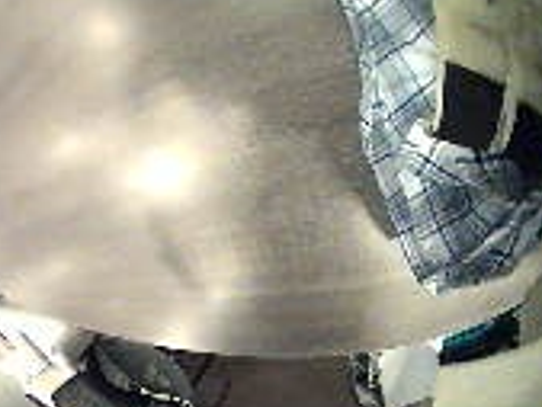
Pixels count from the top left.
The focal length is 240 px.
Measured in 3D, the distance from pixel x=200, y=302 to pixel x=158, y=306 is 6.0 centimetres.
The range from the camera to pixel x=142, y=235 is 21.4 centimetres.
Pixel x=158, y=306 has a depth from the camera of 25.1 centimetres.
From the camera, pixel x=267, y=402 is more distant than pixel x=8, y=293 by 105.9 centimetres.
